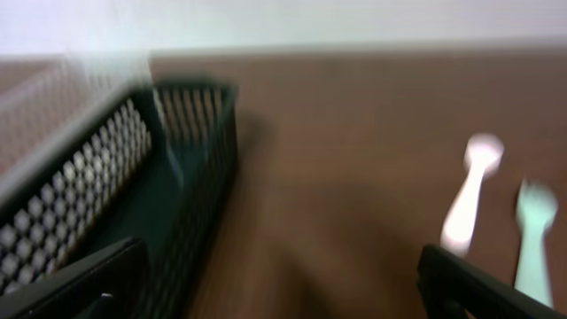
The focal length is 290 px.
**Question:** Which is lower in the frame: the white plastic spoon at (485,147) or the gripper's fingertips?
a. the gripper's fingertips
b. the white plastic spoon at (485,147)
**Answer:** a.

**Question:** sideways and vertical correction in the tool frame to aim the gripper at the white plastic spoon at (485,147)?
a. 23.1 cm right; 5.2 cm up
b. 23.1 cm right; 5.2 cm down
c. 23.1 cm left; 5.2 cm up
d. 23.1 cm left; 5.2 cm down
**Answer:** b.

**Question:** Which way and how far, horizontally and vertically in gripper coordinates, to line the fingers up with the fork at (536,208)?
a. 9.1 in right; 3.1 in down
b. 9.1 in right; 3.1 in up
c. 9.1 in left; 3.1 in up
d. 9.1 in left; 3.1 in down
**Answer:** a.

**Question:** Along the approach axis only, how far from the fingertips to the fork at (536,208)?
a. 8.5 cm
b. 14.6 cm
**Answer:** b.

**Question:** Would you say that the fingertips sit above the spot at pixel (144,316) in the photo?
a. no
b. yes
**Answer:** b.

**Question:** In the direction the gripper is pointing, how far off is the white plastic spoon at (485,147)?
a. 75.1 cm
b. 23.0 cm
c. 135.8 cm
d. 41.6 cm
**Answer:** b.

